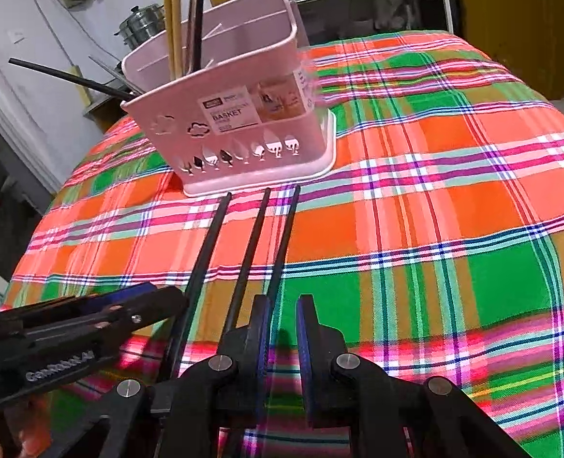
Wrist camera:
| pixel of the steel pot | x=142, y=24 |
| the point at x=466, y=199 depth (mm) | 161 |
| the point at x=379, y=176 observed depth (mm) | 200 |
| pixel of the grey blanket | not found |
